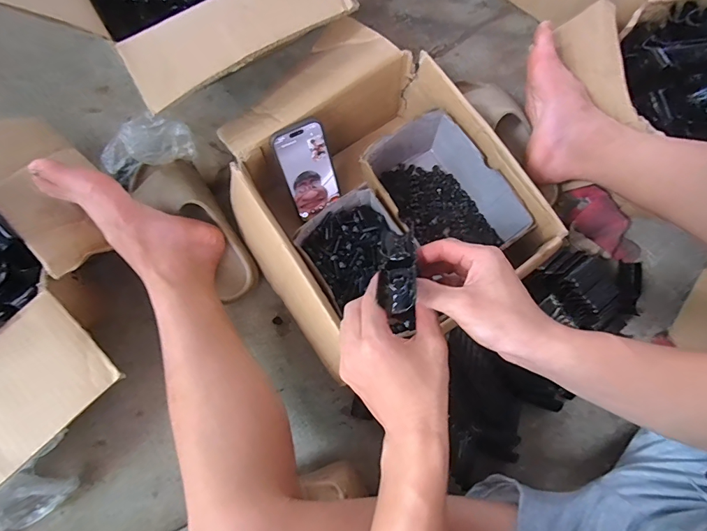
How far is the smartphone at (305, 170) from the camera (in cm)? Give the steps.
Opposite edges: (289, 125), (322, 210)
True size across the view: about 12.5 cm
Size in the image = sqrt((322 - 289)^2 + (210 - 125)^2) = 91 px
Focal length: about 390 px
Distance from the camera = focal length * true size / size in the image = 390 * 12.5 / 91 = 53.6 cm
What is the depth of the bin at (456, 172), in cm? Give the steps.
Opposite edges: (411, 120), (500, 247)
True size across the view: about 22.0 cm
Size in the image = sqrt((500 - 411)^2 + (247 - 120)^2) = 155 px
Distance from the camera = focal length * true size / size in the image = 390 * 22.0 / 155 = 55.4 cm
